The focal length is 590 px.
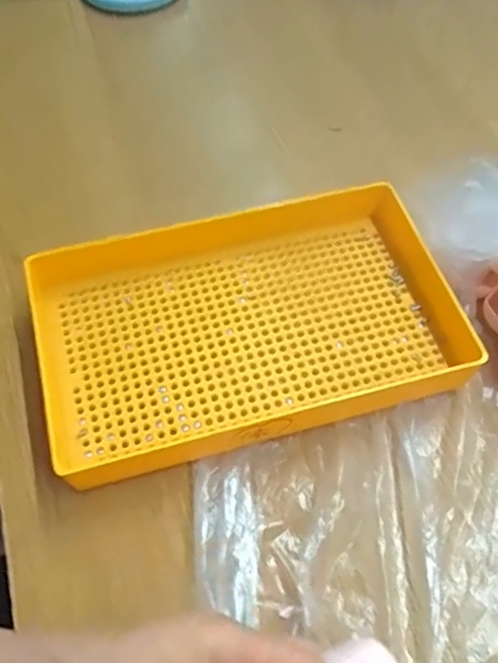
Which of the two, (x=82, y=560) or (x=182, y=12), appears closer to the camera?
(x=82, y=560)

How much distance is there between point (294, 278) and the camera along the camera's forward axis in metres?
0.400

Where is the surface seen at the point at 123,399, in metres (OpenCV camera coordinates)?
(-0.074, 0.041, 0.349)

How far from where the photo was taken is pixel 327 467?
1.100ft

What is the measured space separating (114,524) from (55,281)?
159 millimetres

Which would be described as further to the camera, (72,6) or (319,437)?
(72,6)

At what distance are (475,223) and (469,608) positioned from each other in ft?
0.720

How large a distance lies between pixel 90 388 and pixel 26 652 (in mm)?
167

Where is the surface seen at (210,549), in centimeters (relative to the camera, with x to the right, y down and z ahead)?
(-2.0, 11.2, 29.8)

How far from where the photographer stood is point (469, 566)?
30.7 centimetres

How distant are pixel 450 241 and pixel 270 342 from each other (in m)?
0.126

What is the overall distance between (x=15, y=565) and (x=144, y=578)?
0.069m

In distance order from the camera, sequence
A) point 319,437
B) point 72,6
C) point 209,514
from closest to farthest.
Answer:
point 209,514
point 319,437
point 72,6

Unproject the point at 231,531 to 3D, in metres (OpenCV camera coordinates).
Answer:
(-0.009, 0.105, 0.305)

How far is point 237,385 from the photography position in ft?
1.162

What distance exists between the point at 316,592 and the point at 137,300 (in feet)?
0.687

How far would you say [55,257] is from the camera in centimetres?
37.3

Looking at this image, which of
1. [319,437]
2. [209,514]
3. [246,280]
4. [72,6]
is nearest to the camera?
[209,514]

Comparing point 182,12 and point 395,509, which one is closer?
point 395,509

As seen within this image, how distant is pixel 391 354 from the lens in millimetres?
368

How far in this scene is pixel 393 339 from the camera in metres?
0.375

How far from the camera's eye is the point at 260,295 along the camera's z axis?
15.40 inches

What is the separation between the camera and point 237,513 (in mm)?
312
